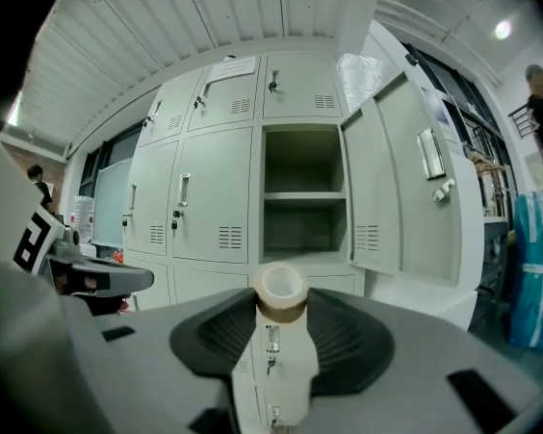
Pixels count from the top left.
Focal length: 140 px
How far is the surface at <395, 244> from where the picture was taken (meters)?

I'd estimate 0.22 m.

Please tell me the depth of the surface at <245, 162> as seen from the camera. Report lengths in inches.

The depth is 16 in.

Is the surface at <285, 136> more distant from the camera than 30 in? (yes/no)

no

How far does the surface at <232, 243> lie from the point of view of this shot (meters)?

Around 0.39 m.

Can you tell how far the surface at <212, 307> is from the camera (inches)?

The depth is 3 in.

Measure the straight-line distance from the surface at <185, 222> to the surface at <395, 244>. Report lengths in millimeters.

547 mm or so.

